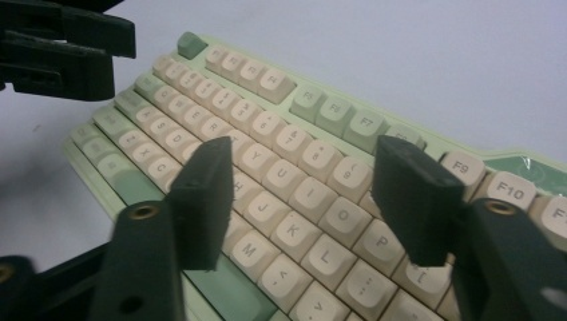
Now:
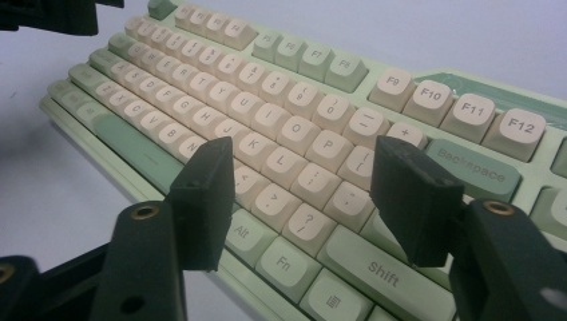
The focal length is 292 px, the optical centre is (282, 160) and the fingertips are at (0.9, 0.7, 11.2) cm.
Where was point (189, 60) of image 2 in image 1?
[220, 113]
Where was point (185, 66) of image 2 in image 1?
[215, 119]
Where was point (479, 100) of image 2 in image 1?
out of view
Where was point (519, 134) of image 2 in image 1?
out of view
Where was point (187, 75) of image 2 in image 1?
[218, 131]
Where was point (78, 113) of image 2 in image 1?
[99, 166]
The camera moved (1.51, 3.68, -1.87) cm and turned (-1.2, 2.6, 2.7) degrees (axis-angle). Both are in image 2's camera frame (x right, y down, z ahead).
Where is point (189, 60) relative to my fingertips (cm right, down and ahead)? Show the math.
In image 1: (220, 113)
Lens distortion: small
With the camera's turn undone = (220, 113) rotated by (1.2, -2.6, -2.7) degrees = (203, 109)
Parallax in y = 109 - 60 = 49 px
Pixels from centre = 109 - 160 = -51 px
Depth = (focal length * move down - pixels from centre * move ahead) / parallax = (292 * 3.68 - (-51) * (-1.87)) / 49 = (1074.56 - 95.37) / 49 = 979.19 / 49 = 20.0 cm
Right of the camera = (x - centre x) * depth / focal length = (189 - 282) * 20.0 / 292 = -6.4 cm
Down from the camera = (y - centre y) * depth / focal length = (60 - 160) * 20.0 / 292 = -6.8 cm
From the fingertips = (right, down, depth) - fingertips = (-6.4, -6.8, 20.0) - (0.9, 0.7, 11.2) = (-7.3, -7.5, 8.8) cm
Would closing now pinch that exact spot? no
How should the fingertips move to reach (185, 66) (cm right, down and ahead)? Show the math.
In image 1: (215, 119)
Lens distortion: small
With the camera's turn undone = (215, 119) rotated by (1.2, -2.6, -2.7) degrees = (199, 116)
Parallax in y = 116 - 66 = 50 px
Pixels from centre = 116 - 160 = -44 px
Depth = (focal length * move down - pixels from centre * move ahead) / parallax = (292 * 3.68 - (-44) * (-1.87)) / 50 = (1074.56 - 82.28) / 50 = 992.28 / 50 = 19.8 cm
Right of the camera = (x - centre x) * depth / focal length = (185 - 282) * 19.8 / 292 = -6.6 cm
Down from the camera = (y - centre y) * depth / focal length = (66 - 160) * 19.8 / 292 = -6.4 cm
From the fingertips = (right, down, depth) - fingertips = (-6.6, -6.4, 19.8) - (0.9, 0.7, 11.2) = (-7.5, -7.1, 8.6) cm
Would closing now pinch that exact spot? no
